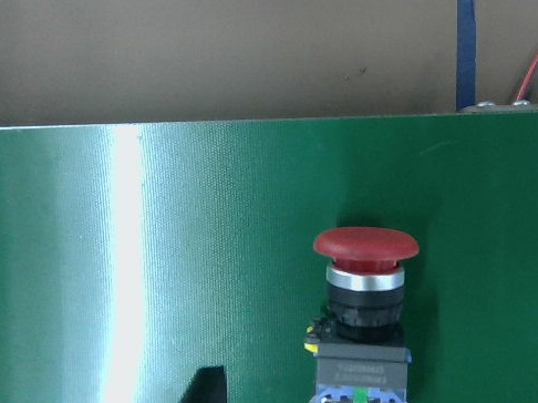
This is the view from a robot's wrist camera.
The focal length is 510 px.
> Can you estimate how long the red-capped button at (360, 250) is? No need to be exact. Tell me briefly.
The longest visible dimension of the red-capped button at (360, 250) is 4 cm.
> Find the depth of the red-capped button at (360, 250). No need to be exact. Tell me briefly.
In camera coordinates, the red-capped button at (360, 250) has a depth of 19 cm.
